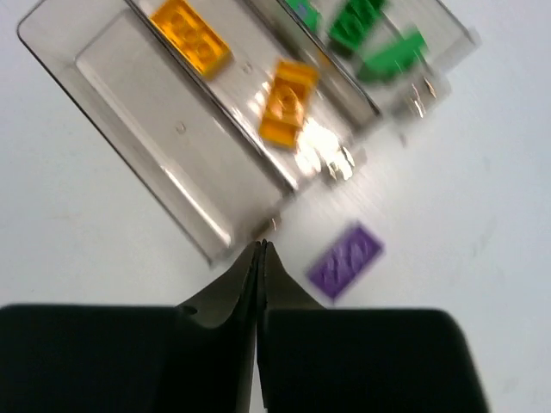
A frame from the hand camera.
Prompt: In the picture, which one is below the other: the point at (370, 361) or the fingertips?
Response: In the picture, the point at (370, 361) is below the fingertips.

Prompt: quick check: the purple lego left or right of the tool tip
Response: Right, judging by the image.

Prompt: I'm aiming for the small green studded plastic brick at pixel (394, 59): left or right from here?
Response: It's right for the small green studded plastic brick at pixel (394, 59).

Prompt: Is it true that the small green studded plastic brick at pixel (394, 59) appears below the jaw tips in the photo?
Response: No.

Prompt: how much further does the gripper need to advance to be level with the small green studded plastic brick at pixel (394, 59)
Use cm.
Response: Around 16.6cm to go.

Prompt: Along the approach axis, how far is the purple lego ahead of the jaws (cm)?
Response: 6.9cm more.

